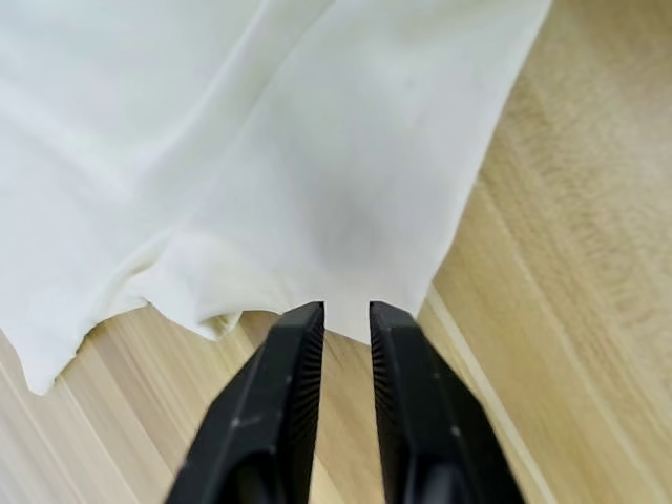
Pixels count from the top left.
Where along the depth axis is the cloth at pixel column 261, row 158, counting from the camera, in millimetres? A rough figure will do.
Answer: 120
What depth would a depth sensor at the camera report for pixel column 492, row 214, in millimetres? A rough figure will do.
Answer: 95
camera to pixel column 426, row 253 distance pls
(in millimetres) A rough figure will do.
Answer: 106
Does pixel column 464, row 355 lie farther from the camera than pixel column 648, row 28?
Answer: Yes.
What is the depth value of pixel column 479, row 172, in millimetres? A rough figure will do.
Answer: 93
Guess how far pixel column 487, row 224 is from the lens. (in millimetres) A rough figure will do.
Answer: 96
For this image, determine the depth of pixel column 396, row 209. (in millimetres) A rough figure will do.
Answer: 105
